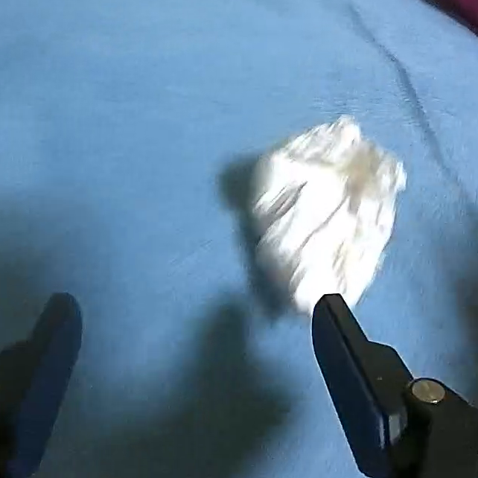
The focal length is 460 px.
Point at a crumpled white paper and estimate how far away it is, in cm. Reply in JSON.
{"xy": [325, 211], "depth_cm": 15.8}
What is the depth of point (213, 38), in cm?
28.7
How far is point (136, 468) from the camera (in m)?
0.117
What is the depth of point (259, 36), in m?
0.294
